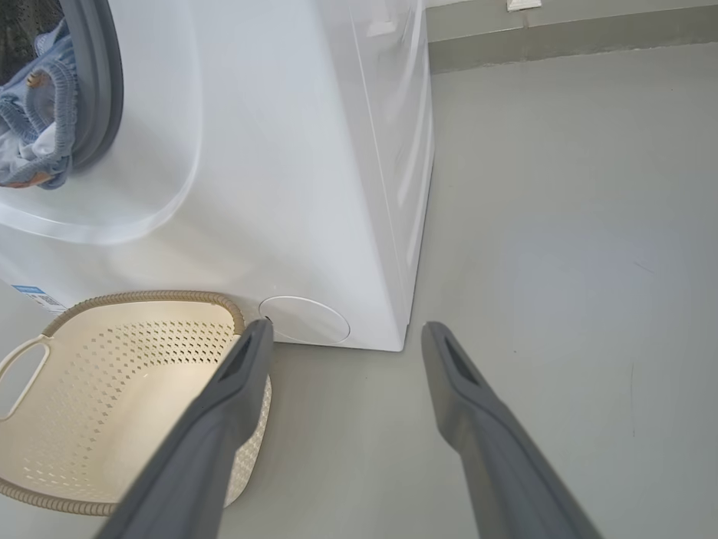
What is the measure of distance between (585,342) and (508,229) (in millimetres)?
186

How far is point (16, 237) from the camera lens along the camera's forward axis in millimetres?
398

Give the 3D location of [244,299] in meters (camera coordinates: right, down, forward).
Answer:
(-0.127, 0.034, 0.409)

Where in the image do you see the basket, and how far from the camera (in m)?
[113, 377], 0.503 m

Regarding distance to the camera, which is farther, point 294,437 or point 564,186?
point 564,186

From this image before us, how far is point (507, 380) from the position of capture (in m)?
0.414

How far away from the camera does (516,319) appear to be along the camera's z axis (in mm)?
457

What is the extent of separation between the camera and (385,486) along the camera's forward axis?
373 mm

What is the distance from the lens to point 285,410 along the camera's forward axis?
44.3cm

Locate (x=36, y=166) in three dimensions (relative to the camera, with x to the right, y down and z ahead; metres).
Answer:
(-0.250, -0.080, 0.268)

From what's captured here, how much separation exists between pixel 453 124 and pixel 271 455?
642 mm

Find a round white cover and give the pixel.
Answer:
[304, 320]

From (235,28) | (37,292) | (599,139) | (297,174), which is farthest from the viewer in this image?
(599,139)

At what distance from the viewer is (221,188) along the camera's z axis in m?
0.280

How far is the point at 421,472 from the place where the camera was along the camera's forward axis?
0.374 m

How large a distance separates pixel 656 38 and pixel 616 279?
58.5 cm

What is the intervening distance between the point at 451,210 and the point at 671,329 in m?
0.302

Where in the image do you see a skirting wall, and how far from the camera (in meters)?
[610, 31], 0.726 meters

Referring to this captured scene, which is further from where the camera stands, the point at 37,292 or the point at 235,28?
the point at 37,292

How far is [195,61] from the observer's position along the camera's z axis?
206 millimetres
